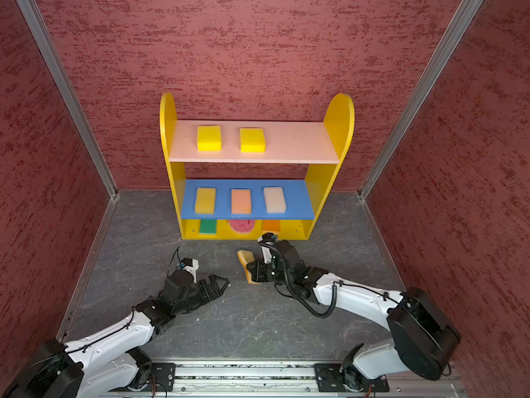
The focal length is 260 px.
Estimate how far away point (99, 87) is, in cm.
90.2
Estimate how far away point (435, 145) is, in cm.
86.0
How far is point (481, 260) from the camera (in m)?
0.697
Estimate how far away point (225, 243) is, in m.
1.060
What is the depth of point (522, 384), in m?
0.599
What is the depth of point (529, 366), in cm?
58.6
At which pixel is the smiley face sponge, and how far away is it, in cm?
(239, 226), 104.8 cm
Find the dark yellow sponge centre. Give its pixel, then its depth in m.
(205, 202), 0.980 m
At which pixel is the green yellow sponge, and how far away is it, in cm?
(207, 226), 107.1 cm
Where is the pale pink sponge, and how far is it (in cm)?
(275, 199), 99.1 cm
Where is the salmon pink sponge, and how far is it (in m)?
(241, 198), 0.983 m
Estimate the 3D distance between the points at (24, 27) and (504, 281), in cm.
142.1
